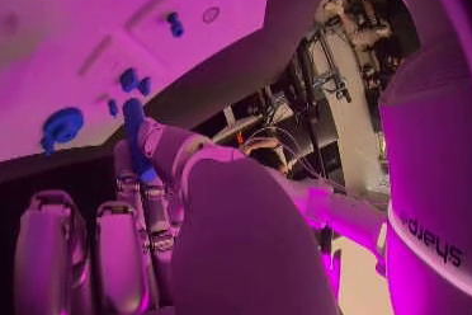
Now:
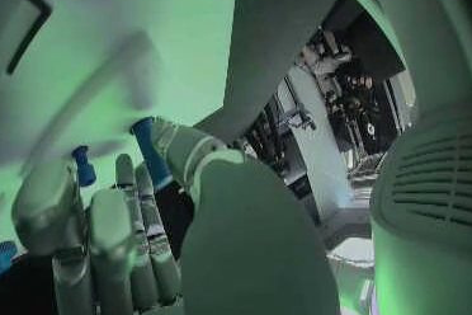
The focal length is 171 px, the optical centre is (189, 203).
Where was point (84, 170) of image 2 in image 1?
[175, 24]
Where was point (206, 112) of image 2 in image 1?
[248, 28]
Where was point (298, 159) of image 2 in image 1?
[330, 123]
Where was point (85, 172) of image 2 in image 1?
[176, 25]
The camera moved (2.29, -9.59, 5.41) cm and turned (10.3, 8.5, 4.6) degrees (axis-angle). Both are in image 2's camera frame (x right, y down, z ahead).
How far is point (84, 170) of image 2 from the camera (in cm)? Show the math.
Same point in image 1: (175, 24)
Lens distortion: too large to triangulate
Depth by eye ≈ 9.8 cm
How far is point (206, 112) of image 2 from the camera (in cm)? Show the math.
Same point in image 1: (248, 28)
Lens distortion: too large to triangulate
Depth by eye ≈ 20.3 cm
